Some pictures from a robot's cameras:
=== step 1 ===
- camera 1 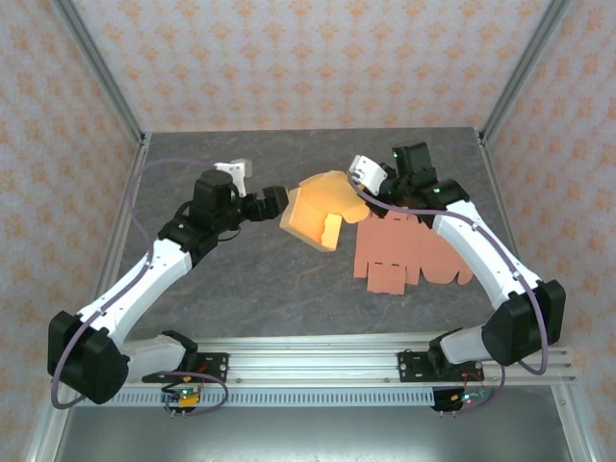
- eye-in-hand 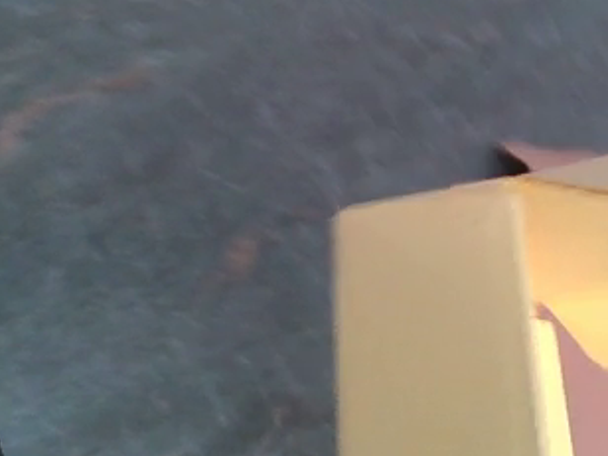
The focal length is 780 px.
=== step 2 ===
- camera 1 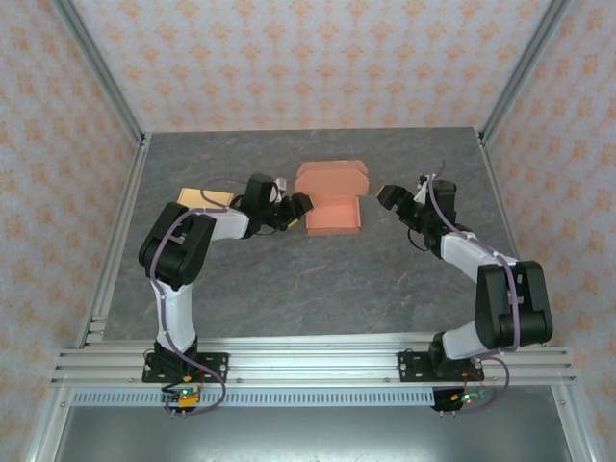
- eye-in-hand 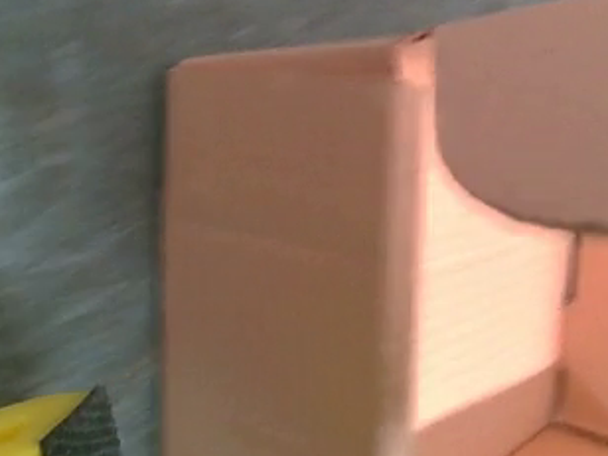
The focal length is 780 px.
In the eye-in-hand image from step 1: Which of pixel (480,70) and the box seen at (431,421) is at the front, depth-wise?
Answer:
That would be the box seen at (431,421).
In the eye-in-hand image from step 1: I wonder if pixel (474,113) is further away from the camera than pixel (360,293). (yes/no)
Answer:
yes
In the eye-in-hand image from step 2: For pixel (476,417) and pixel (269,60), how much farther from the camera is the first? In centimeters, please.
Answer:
About 9.9 centimetres further away.
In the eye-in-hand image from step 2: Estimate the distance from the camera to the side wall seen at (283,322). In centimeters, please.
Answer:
Approximately 9.9 centimetres.
